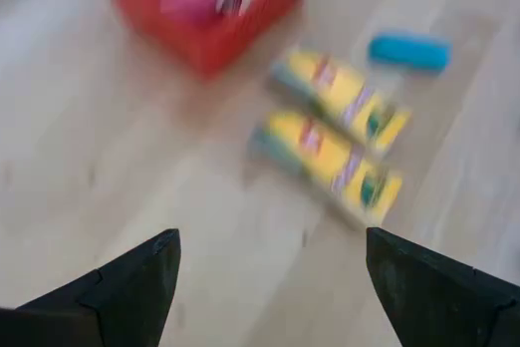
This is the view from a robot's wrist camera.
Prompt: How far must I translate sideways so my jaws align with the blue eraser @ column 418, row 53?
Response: 12.2cm to the right or so.

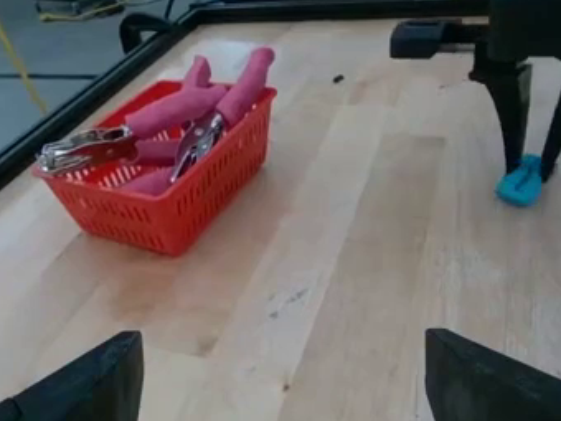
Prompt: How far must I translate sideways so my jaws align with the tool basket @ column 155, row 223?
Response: 5.6cm to the left or so.

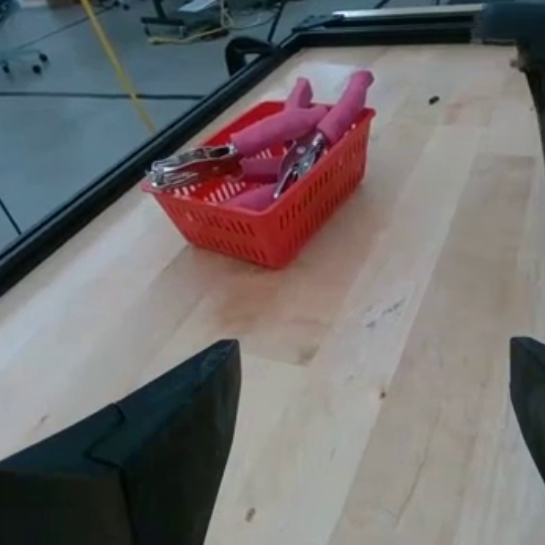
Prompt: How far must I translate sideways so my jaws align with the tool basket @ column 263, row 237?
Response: 4.8cm to the left or so.

